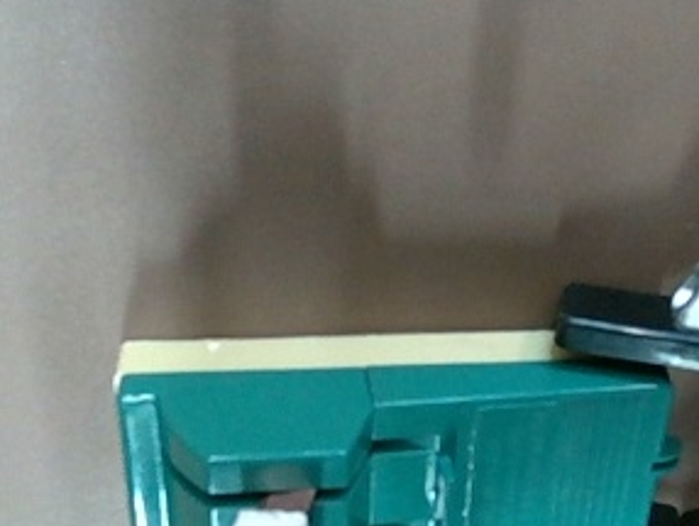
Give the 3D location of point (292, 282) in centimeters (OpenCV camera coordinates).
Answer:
(-1.2, 0.5, 20.9)

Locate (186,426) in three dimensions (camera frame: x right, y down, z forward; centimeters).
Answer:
(-3.1, 3.1, 18.0)

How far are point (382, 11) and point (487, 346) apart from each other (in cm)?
7.4

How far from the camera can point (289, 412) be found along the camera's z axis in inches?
7.30

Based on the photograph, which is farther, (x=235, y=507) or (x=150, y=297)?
(x=150, y=297)

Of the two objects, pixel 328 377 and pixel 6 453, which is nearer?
pixel 328 377

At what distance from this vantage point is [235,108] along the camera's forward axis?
19.4 cm

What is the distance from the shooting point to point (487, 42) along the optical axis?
0.194m

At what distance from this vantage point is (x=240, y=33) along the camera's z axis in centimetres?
18.9

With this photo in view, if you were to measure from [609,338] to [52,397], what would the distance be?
0.403 feet

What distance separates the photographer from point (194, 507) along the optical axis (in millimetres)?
179

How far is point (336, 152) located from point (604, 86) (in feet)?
0.191

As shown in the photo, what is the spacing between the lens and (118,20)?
7.32 inches

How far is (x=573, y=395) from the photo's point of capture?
0.640 feet

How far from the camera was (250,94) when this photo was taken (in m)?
0.193

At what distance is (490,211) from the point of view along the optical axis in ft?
0.682

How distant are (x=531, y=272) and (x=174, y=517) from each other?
0.094m

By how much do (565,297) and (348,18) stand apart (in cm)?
7.4

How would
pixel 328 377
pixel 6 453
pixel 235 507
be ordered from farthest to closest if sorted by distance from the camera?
1. pixel 6 453
2. pixel 328 377
3. pixel 235 507

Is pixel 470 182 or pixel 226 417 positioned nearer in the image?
pixel 226 417

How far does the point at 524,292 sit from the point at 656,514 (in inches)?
2.63

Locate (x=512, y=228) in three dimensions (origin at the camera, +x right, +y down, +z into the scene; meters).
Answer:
(0.036, -0.007, 0.210)

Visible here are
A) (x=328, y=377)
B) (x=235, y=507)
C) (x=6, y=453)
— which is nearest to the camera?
(x=235, y=507)
